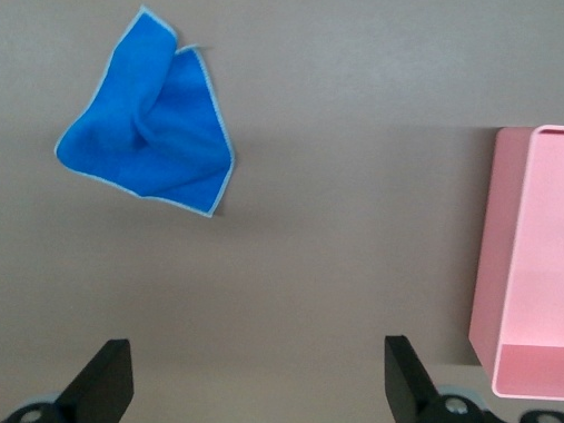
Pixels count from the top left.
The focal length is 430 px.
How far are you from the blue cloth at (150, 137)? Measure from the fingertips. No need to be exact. The fingertips are 16 in from the blue cloth at (150, 137).
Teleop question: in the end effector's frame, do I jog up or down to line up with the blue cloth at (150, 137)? In the end effector's frame, pointing straight at the blue cloth at (150, 137) requires the gripper to move up.
